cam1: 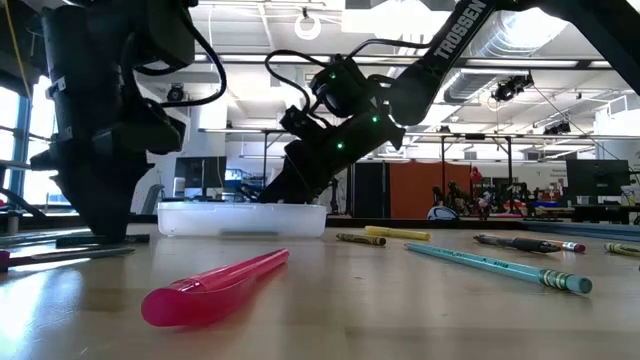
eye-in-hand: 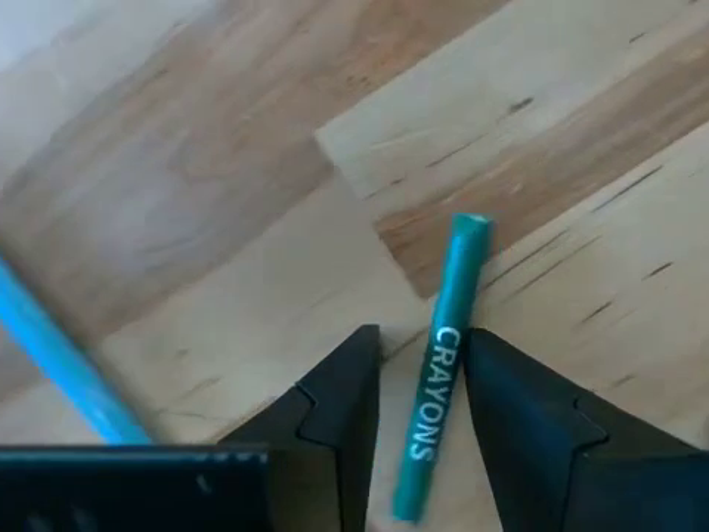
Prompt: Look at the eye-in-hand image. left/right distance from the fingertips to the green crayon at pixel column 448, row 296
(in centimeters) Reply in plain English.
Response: That's 0.4 cm to the right.

